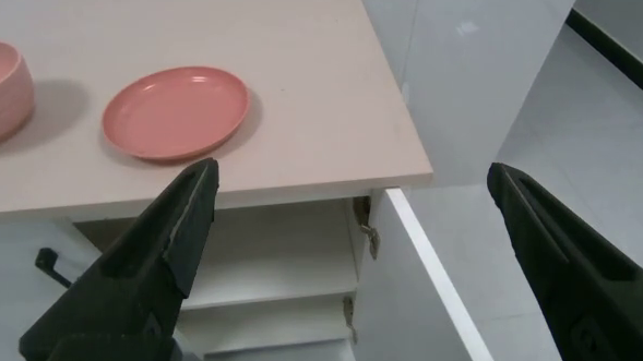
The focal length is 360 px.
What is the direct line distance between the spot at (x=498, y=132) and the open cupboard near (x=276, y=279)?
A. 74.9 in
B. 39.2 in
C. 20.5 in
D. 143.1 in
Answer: B
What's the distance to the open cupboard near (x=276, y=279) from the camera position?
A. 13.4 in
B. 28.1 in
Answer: B
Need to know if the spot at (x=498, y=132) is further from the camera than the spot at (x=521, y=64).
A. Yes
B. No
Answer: A
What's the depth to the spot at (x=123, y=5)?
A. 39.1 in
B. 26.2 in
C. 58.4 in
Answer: B
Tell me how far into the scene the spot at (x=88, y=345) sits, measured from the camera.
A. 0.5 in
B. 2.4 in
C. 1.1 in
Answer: B
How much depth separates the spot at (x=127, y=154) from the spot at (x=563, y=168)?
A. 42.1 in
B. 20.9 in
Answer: A
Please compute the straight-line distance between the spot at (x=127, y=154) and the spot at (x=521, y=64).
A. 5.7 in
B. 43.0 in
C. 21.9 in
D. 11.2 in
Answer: B
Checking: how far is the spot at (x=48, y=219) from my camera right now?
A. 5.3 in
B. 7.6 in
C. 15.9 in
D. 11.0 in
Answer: C
